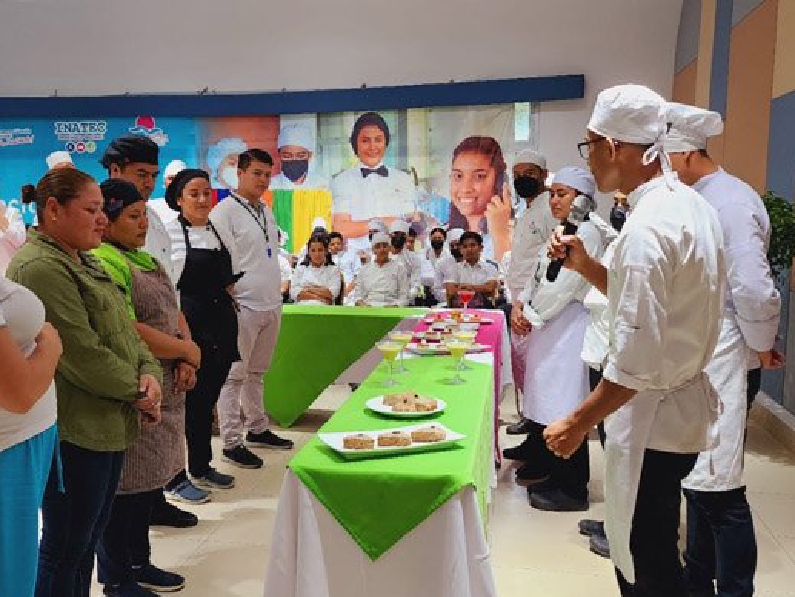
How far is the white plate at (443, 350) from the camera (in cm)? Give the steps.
Edges: (407, 349), (490, 349)
Actual span ≈ 32.0 cm
Span in pixels = 490 - 407 = 83 px
Focal length ≈ 810 px
Depth = focal length × actual span / span in pixels = 810 × 32.0 / 83 = 312.3 cm
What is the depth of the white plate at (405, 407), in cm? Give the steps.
Edges: (365, 405), (446, 405)
Actual span ≈ 22.7 cm
Span in pixels = 446 - 365 = 81 px
Depth = focal length × actual span / span in pixels = 810 × 22.7 / 81 = 227.0 cm
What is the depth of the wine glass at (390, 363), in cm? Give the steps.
Edges: (389, 340), (389, 386)
Actual span ≈ 15.2 cm
Span in pixels = 386 - 340 = 46 px
Depth = focal length × actual span / span in pixels = 810 × 15.2 / 46 = 267.7 cm
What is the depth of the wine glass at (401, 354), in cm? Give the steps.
Edges: (401, 330), (395, 373)
Actual span ≈ 15.5 cm
Span in pixels = √((401 - 395)² + (373 - 330)²) = 43 px
Depth = focal length × actual span / span in pixels = 810 × 15.5 / 43 = 292.0 cm
